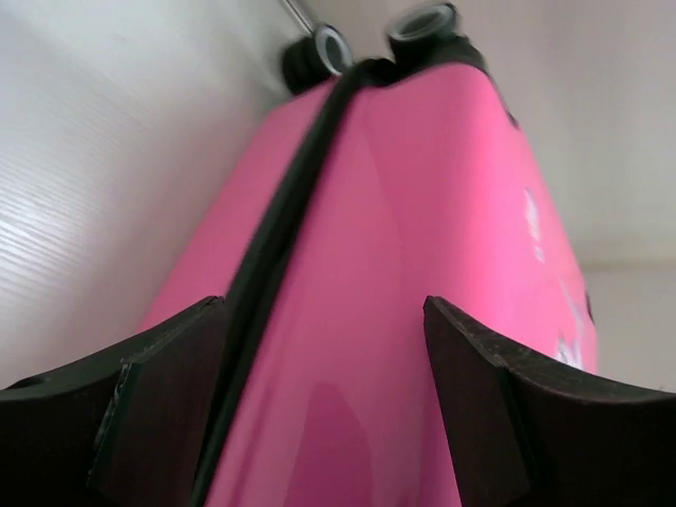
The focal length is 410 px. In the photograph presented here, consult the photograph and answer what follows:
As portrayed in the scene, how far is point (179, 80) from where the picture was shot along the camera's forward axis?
29.6 cm

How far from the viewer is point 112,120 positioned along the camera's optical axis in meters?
0.255

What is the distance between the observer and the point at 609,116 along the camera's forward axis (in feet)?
1.579

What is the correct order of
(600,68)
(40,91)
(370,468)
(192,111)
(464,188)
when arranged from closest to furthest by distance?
(370,468)
(464,188)
(40,91)
(192,111)
(600,68)

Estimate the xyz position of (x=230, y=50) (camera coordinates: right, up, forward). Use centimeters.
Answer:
(-9.1, 17.2, 33.7)

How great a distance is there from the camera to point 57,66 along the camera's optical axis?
0.757 feet

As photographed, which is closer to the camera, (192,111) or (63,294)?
(63,294)

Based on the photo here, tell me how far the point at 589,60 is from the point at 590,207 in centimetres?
29.2

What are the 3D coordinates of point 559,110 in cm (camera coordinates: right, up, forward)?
(26.1, 17.8, 49.0)

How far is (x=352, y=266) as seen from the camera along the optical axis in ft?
0.556

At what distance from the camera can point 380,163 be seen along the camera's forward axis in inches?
7.82

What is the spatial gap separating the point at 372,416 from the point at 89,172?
0.217 m

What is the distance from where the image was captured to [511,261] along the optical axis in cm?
18.6

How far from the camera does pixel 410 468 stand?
0.124 m

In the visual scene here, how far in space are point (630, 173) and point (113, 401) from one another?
2.195 ft

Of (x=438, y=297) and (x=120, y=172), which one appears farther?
(x=120, y=172)

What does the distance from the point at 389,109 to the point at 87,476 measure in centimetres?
20.2

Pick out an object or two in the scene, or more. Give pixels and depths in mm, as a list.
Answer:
- pink shell [423,191]: 181 mm
